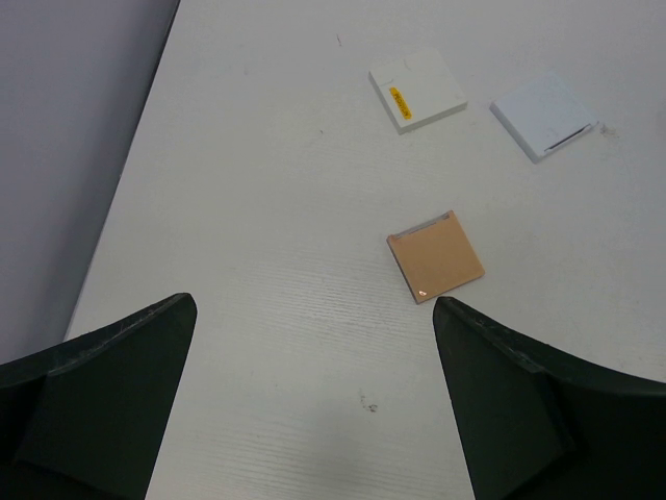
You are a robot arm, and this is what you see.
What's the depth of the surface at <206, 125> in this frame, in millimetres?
421 millimetres
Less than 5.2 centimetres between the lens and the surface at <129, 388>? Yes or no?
No
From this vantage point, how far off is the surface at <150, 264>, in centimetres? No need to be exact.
39 centimetres
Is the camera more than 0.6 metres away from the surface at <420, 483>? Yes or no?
No
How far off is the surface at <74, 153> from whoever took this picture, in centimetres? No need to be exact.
39 centimetres
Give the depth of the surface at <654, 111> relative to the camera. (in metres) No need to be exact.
0.40 metres
